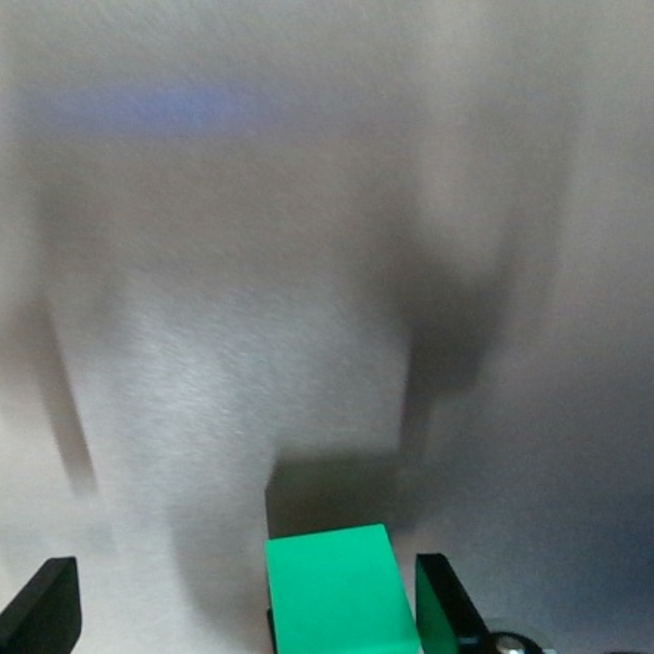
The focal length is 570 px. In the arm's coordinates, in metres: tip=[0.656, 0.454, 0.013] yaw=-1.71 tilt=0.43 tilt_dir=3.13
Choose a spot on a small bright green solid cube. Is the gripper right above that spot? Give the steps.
Small bright green solid cube: pixel (343, 619)
Going straight down, the gripper lands at: (247, 518)
Offset right in the image ≈ 0.024 m
Offset up in the image ≈ 0.008 m, ignoring height (the point only appears below the landing spot because of the viewpoint)
Image right, in the arm's axes = (cos(yaw), sin(yaw)) = (cos(-1.71), sin(-1.71)) = (-0.139, -0.990)
Image up, in the arm's axes = (-sin(yaw), cos(yaw)) = (0.990, -0.139)
Move = offset right · image right + offset up · image up = 0.024 · (-0.139, -0.990) + 0.008 · (0.990, -0.139) = (0.005, -0.025) m
Target = tip + move = (0.656, 0.454) + (0.005, -0.025) = (0.661, 0.429) m
Distance to move = √(0.005² + (-0.025)²) = 0.025 m
Lined up (within 0.02 m)? 0.025 ≥ 0.02, so no
